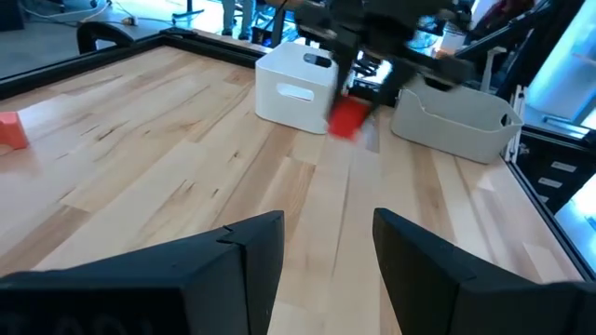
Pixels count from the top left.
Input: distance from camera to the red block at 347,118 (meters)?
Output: 0.315m.
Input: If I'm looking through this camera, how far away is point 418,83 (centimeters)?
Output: 58.3cm.
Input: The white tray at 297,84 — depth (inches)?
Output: 17.1in.
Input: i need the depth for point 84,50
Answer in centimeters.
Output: 57.0cm.
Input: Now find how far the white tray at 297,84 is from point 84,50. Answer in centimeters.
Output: 44.4cm.
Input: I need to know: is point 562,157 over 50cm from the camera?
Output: Yes.
